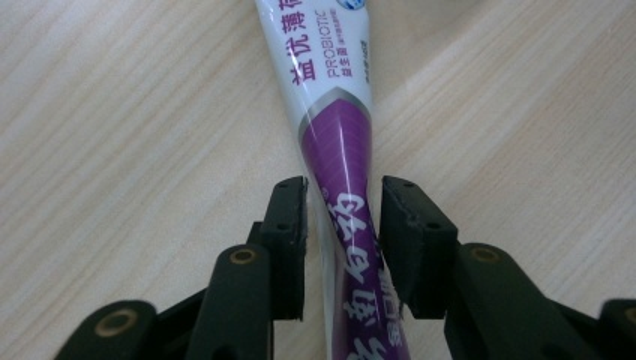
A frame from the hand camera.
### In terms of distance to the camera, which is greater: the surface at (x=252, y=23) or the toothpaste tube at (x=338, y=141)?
The surface at (x=252, y=23).

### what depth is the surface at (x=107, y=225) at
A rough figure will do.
132 mm.

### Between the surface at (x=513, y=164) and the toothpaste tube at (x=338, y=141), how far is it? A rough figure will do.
82 mm.

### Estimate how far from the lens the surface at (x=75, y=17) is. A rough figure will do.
144 mm.

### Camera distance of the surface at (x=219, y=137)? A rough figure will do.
134 mm.

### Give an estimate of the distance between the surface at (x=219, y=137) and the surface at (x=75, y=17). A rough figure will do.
87 mm.

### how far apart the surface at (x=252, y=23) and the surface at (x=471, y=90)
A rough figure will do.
96 mm.

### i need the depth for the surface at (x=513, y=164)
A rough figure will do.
126 mm.

